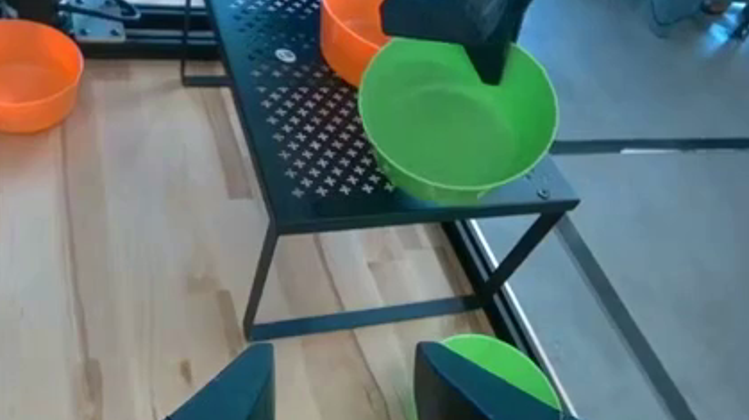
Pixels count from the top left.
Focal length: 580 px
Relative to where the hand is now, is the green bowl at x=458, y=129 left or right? right
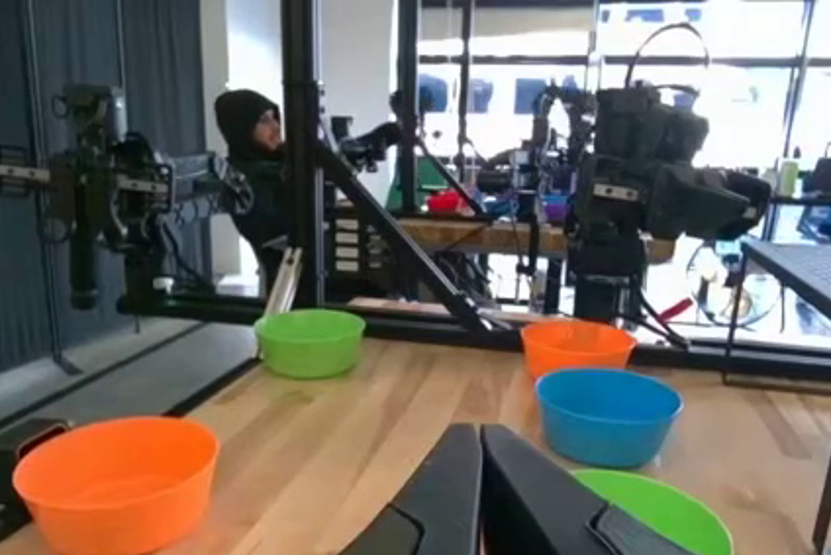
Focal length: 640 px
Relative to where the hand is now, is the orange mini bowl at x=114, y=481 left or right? left
